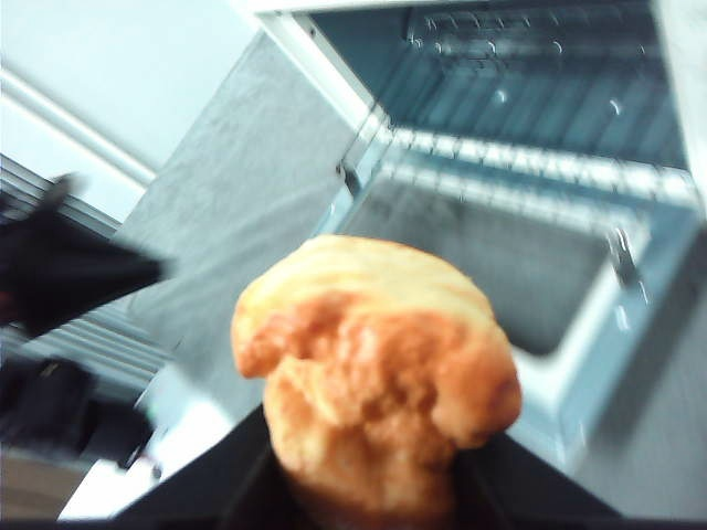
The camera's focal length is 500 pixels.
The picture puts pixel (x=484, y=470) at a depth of 76 millimetres.
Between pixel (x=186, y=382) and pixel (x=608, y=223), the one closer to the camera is pixel (x=608, y=223).
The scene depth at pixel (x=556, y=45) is 407 millimetres.
